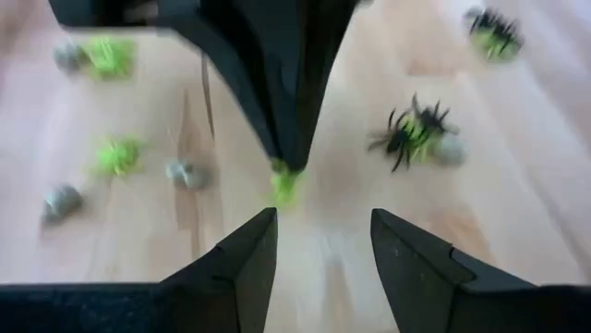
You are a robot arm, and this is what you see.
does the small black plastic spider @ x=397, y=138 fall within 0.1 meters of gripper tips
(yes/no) yes
